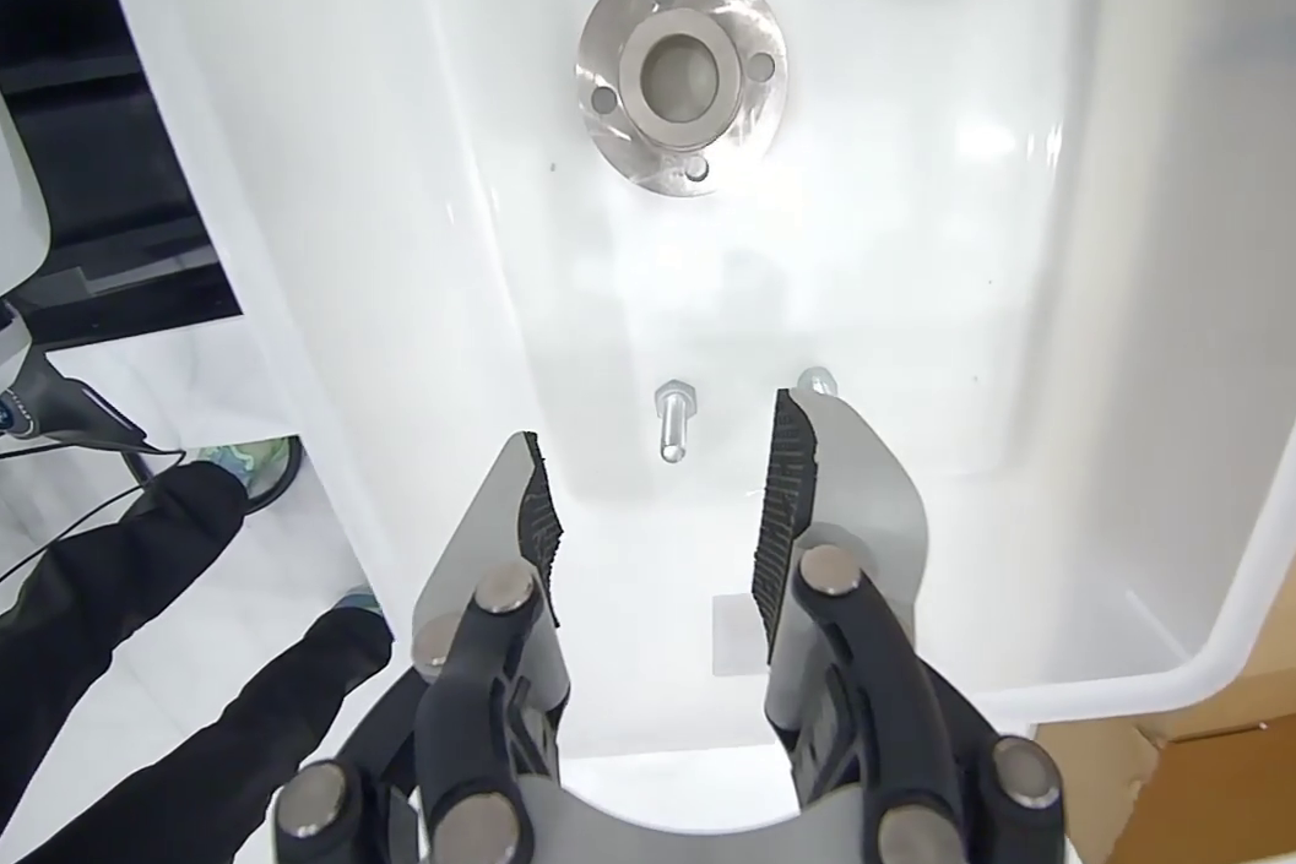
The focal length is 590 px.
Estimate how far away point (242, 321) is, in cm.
54.5
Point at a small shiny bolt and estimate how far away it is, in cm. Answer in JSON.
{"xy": [672, 419], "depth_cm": 20.1}
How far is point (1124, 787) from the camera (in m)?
0.213
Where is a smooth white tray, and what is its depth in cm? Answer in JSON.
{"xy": [930, 249], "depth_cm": 18.1}
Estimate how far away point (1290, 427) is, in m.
0.105
